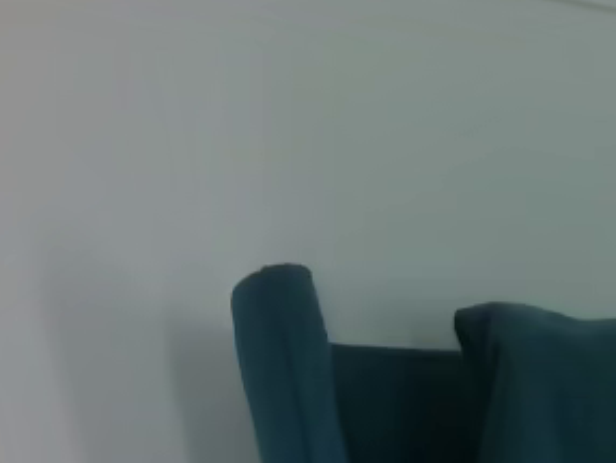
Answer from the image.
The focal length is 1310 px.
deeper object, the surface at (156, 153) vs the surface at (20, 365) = The surface at (156, 153).
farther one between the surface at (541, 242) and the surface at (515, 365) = The surface at (541, 242).
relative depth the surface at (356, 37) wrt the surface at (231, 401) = 73 mm.
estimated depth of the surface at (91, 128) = 275 mm.
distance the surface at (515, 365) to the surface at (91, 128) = 102 mm.
